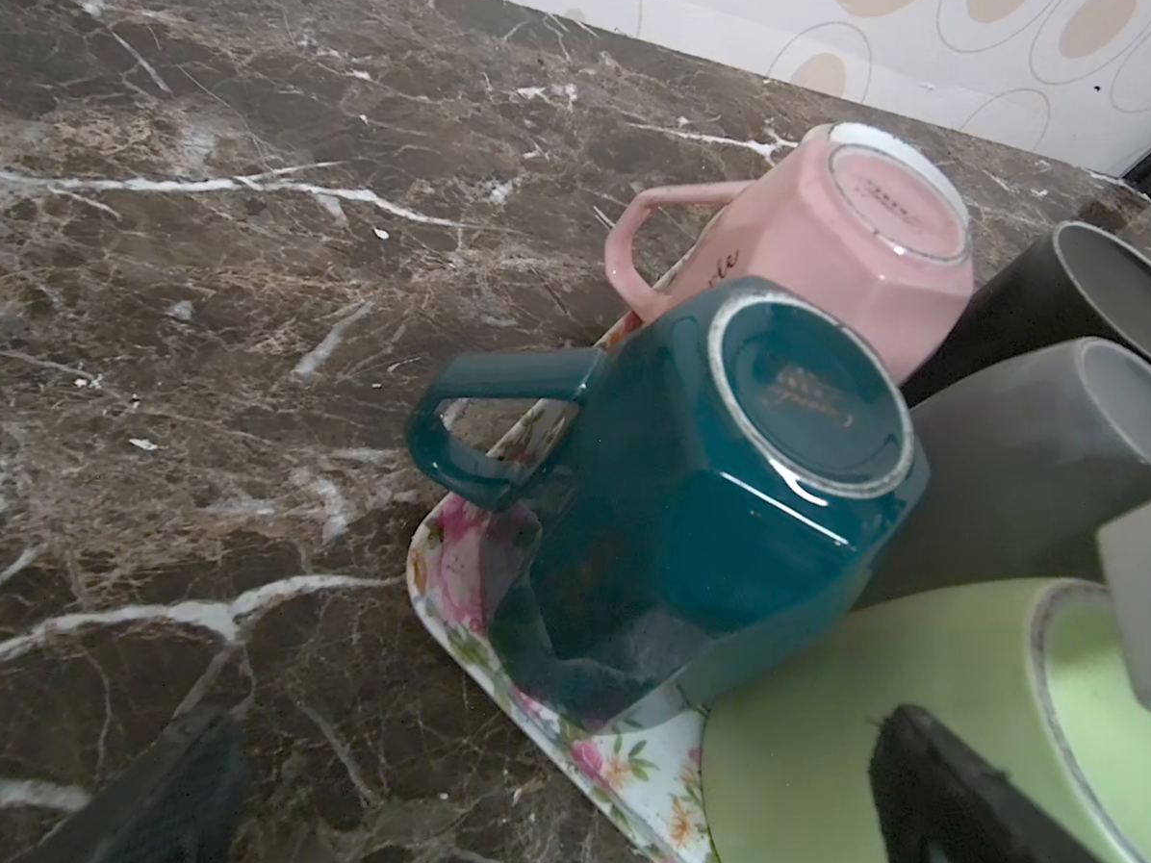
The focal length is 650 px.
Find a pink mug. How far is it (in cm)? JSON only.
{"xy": [788, 263], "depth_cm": 18.2}
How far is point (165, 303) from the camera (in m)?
0.224
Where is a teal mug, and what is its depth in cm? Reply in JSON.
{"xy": [689, 560], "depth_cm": 13.0}
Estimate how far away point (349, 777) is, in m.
0.168
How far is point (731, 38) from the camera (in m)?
0.514
